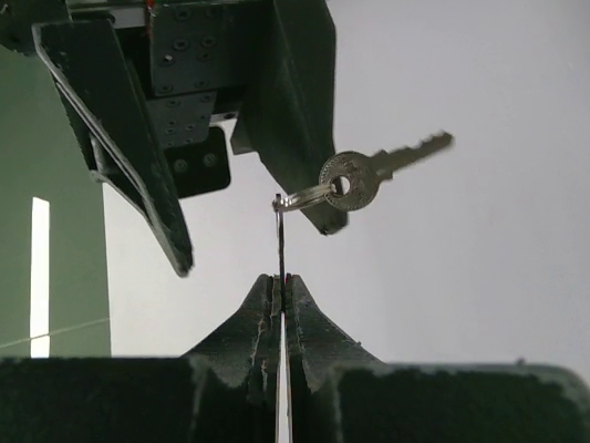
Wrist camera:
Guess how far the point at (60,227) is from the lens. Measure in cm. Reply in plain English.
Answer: The picture puts the point at (60,227) at a depth of 168.5 cm.
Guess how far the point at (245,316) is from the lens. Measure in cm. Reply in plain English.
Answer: The picture puts the point at (245,316) at a depth of 10.3 cm.
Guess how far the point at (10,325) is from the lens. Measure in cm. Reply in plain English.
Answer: The picture puts the point at (10,325) at a depth of 166.5 cm.
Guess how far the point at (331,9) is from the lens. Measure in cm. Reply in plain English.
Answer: The picture puts the point at (331,9) at a depth of 82.4 cm.
